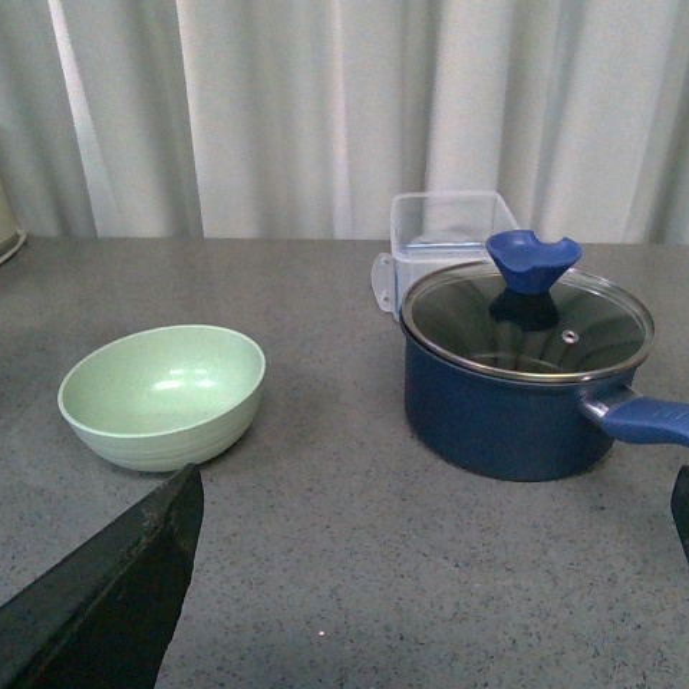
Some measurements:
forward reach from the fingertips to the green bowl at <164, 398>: 11 inches
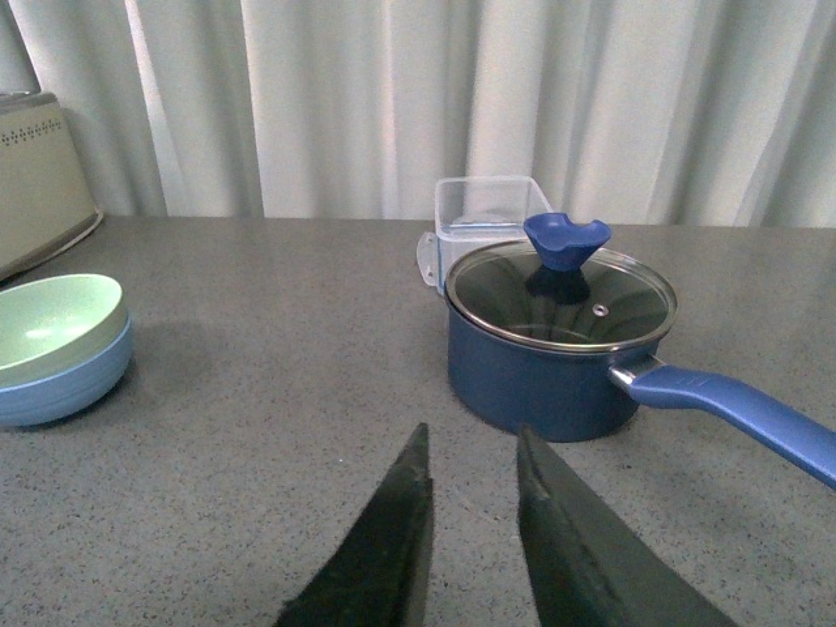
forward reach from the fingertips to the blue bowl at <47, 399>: 8 inches
